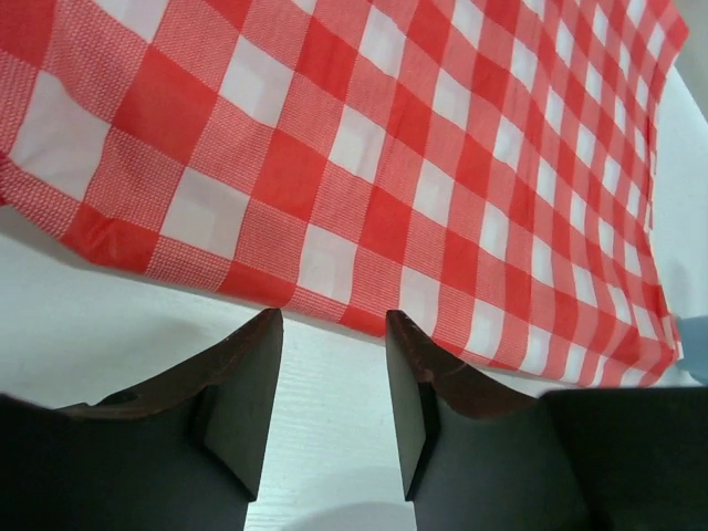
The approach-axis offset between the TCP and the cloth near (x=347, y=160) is 93 mm.
